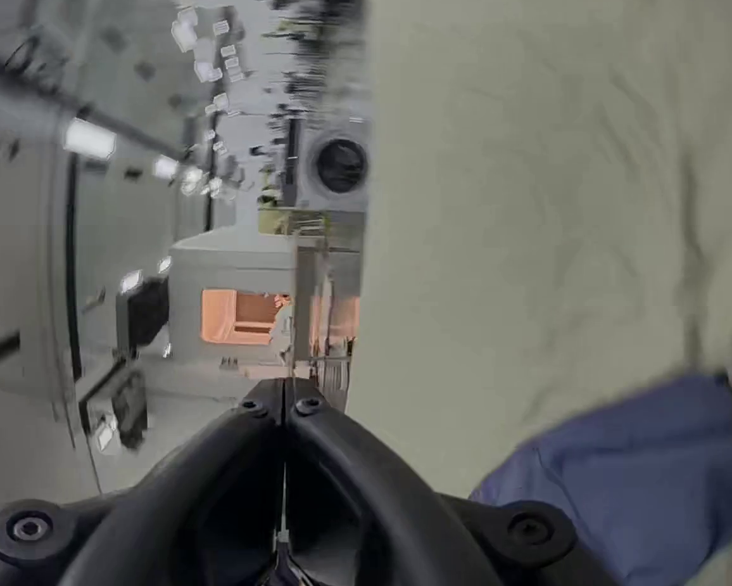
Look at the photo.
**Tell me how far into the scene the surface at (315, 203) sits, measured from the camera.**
2175 millimeters, roughly.

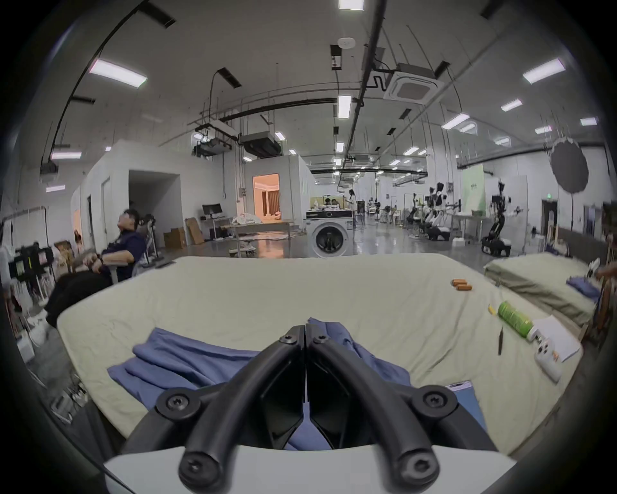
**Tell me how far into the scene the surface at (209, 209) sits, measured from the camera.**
5644 millimeters, roughly.

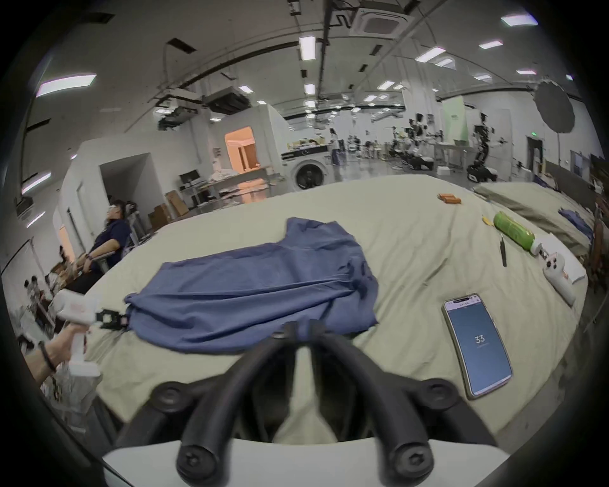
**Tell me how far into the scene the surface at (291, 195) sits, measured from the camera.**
986 millimeters, roughly.

